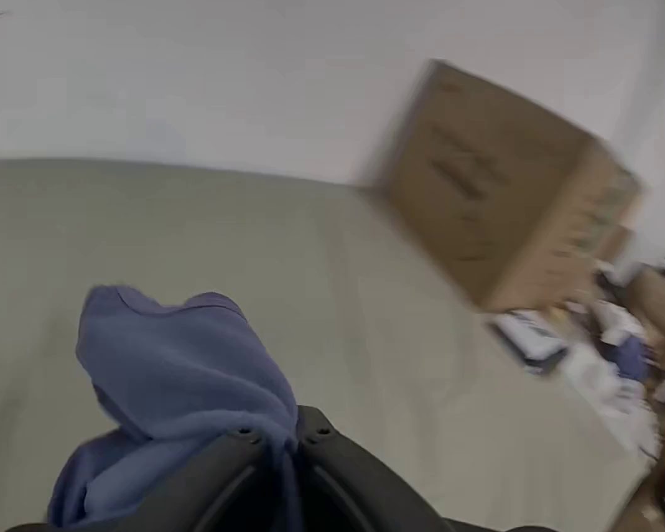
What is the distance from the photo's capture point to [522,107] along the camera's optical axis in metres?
0.732

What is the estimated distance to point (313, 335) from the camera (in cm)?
58.9

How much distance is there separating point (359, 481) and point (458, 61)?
4.178 ft

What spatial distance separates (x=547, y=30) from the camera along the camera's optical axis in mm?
1016

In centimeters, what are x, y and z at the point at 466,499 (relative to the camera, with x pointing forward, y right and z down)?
(42.9, 20.9, 34.2)

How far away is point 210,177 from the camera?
2.997ft

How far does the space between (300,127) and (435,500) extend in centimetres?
96.5

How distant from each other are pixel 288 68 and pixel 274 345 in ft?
2.414

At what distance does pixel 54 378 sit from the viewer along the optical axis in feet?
1.125

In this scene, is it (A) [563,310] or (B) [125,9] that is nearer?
(B) [125,9]

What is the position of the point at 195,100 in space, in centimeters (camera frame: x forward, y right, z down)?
(81.8, -35.2, -44.1)

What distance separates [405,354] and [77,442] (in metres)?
0.542

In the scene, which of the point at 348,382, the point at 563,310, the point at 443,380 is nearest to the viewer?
the point at 348,382

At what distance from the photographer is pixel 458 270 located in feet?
2.987

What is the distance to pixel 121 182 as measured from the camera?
74.2cm

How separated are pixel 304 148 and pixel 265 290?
57.8 centimetres

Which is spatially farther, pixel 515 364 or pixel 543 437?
pixel 515 364

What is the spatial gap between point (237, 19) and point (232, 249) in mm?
587

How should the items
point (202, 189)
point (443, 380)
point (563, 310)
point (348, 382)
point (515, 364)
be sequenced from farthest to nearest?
1. point (563, 310)
2. point (202, 189)
3. point (515, 364)
4. point (443, 380)
5. point (348, 382)

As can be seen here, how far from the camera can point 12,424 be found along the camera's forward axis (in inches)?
10.61

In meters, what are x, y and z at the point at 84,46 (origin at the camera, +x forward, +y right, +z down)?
(0.597, -0.579, -0.536)

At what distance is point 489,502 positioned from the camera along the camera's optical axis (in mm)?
434

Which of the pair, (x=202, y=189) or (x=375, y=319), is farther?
(x=202, y=189)
